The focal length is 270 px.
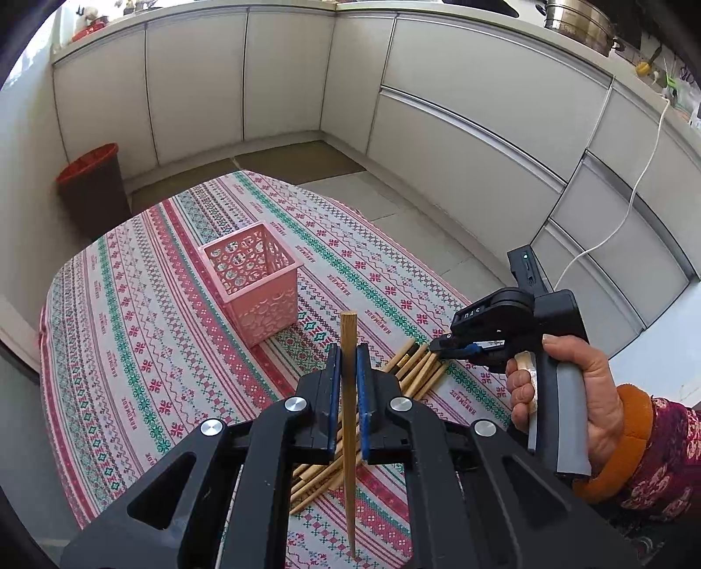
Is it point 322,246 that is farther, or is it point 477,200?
point 477,200

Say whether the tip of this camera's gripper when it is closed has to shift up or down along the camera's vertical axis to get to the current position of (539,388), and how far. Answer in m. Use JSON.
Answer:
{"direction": "down", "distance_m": 0.041}

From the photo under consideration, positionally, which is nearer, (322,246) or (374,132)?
(322,246)

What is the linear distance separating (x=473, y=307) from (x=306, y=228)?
0.29 m

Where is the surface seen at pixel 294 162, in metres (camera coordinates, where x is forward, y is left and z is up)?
(1.109, 0.254, 0.558)

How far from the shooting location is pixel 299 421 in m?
0.07

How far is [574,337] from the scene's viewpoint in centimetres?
14.5

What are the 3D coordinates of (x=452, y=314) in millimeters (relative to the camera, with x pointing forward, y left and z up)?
(352, -140, -38)

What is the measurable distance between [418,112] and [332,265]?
0.71 m

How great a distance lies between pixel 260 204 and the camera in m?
0.45

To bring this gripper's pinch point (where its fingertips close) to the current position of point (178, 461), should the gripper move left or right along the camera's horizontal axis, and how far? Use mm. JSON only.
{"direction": "left", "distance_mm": 42}

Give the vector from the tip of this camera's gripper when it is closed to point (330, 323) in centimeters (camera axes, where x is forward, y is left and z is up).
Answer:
(18.8, 2.4, -0.9)

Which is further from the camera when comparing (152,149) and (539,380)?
(152,149)

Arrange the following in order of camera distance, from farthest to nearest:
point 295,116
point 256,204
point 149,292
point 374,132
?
point 295,116 > point 374,132 > point 256,204 > point 149,292

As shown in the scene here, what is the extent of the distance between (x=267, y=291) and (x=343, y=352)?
140mm

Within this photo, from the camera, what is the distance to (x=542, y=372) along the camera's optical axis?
6.28 inches

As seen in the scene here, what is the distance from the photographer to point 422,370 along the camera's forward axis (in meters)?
0.29

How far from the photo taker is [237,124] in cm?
95.6

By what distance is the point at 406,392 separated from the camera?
0.27 m

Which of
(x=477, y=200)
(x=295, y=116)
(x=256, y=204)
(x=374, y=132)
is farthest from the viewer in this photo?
(x=295, y=116)

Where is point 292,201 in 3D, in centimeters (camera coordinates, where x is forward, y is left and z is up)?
(47.2, 10.8, 15.6)

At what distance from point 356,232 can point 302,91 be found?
1.02 metres

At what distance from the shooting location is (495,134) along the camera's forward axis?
22.79 inches

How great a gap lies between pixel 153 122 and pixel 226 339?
3.371 feet

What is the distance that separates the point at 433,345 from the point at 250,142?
1212 millimetres

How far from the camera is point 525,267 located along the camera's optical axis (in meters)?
0.23

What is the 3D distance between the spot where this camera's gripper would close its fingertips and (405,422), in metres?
0.07
